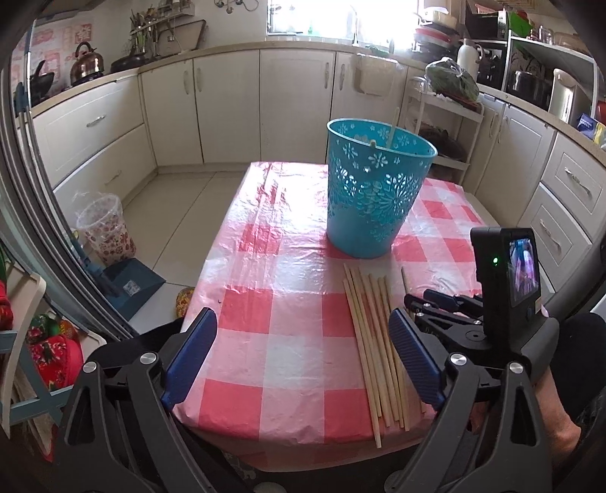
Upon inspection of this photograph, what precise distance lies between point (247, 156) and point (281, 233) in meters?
1.10

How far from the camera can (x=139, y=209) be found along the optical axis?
1.08m

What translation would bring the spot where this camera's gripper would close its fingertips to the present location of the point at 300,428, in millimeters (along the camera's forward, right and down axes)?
(24, -1, 120)

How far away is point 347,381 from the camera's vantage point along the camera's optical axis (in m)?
0.19

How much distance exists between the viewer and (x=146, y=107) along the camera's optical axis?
983 mm

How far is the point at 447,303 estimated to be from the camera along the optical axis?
0.22 meters

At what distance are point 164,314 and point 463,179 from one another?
1.49 meters

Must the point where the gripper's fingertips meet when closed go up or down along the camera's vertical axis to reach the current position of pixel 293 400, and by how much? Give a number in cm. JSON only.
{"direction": "down", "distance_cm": 10.1}

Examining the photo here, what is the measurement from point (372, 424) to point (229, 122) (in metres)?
1.35

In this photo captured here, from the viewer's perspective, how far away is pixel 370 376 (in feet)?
0.63

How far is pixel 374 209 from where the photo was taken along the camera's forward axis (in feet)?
0.82

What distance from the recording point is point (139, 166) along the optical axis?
3.633ft

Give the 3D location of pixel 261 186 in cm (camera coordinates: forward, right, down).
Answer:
(42.1, -7.3, -11.2)

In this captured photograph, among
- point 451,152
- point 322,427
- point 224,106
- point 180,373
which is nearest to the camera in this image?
point 180,373

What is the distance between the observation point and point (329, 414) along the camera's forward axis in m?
0.17

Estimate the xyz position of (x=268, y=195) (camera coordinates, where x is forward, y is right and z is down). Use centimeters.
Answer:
(40.2, -5.7, -9.0)

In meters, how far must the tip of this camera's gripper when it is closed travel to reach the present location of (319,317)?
0.12

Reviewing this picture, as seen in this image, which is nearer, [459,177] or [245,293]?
[245,293]

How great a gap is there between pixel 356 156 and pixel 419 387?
0.672ft

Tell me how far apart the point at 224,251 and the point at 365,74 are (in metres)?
1.00

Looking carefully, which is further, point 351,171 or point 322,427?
point 351,171

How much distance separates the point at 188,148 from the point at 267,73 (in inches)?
26.01

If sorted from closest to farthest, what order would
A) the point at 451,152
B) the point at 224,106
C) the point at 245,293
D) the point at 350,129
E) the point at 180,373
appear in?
the point at 180,373 → the point at 245,293 → the point at 350,129 → the point at 451,152 → the point at 224,106

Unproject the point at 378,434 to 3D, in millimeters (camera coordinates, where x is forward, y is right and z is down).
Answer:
(146, 68, 164)

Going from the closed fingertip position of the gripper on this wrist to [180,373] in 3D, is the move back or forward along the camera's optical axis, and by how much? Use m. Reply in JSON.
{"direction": "back", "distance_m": 0.062}

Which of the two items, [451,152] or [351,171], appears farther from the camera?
[451,152]

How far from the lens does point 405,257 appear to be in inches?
12.45
